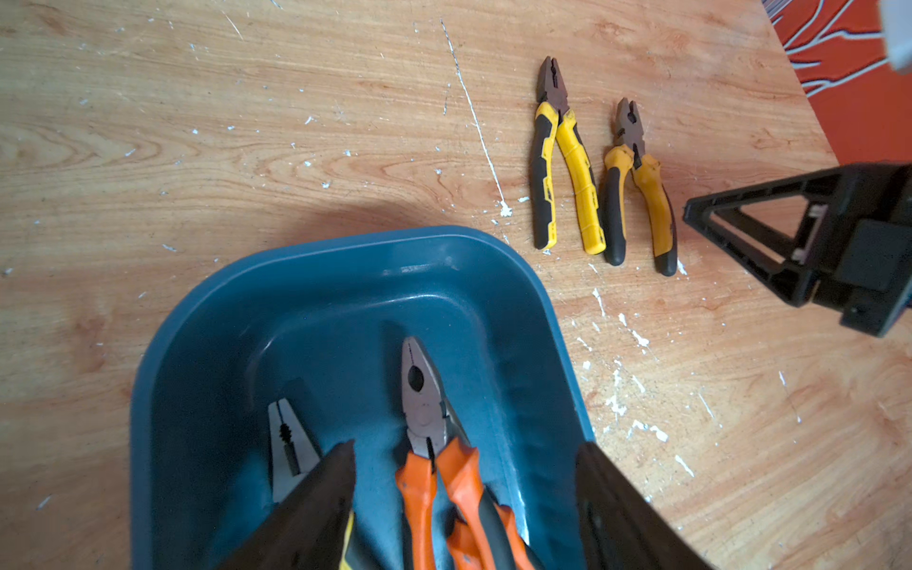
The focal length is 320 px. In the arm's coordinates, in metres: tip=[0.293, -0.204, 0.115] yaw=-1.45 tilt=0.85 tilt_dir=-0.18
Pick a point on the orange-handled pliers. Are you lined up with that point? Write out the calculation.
Orange-handled pliers: at (486, 545)
Where the gripper would land if lowered vertically: (411, 431)
Gap right in the image ≈ 0.035 m
Gap up in the image ≈ -0.046 m
Image right, in the arm's axes = (cos(yaw), sin(yaw)) = (cos(-1.45), sin(-1.45)) = (0.121, -0.993)
Image up, in the arm's axes = (-sin(yaw), cos(yaw)) = (0.993, 0.121)
Move = gap right · image right + gap up · image up = 0.035 · (0.121, -0.993) + (-0.046) · (0.993, 0.121) = (-0.041, -0.040) m
New position = tip + move = (0.293, -0.204) + (-0.041, -0.040) = (0.252, -0.244) m
Distance to move = √((-0.041)² + (-0.040)²) = 0.057 m
Lined up (within 0.02 m)? 0.057 ≥ 0.02, so no
